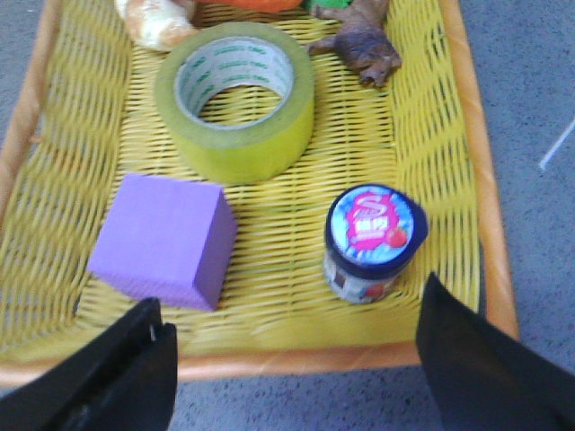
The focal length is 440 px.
Edge to edge, how wide is the tape?
a. 24 centimetres
b. 16 centimetres
c. 7 centimetres
d. 11 centimetres
d
what is distance of the tape to the camera
a. 34 centimetres
b. 19 centimetres
c. 11 centimetres
a
Estimate, in the real 3D scene, the distance from the purple block at pixel column 164, row 246 to the tape at pixel column 230, row 54.
a. 8 centimetres
b. 17 centimetres
c. 37 centimetres
b
